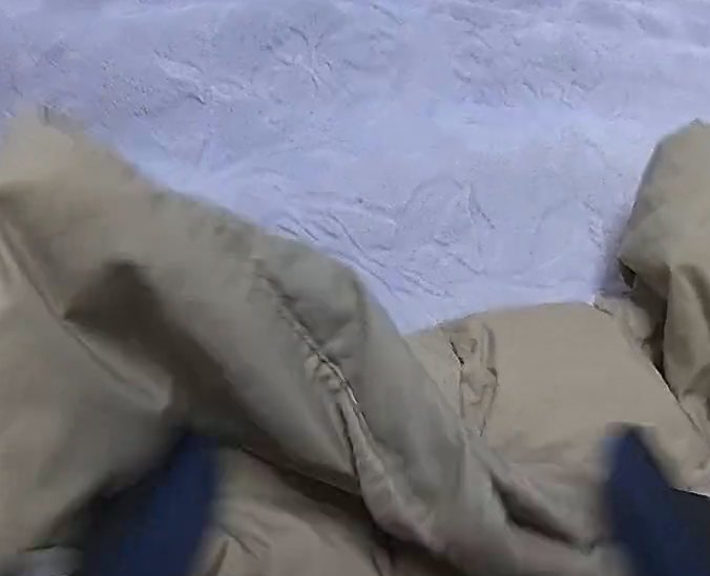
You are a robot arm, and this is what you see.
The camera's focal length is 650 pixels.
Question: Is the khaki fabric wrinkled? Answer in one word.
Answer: Yes

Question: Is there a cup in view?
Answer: No, there is no cup in view.

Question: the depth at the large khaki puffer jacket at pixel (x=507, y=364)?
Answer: ~16.2 cm

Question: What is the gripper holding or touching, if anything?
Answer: The gripper appears to be touching the khaki padded fabric, with its jaws open.

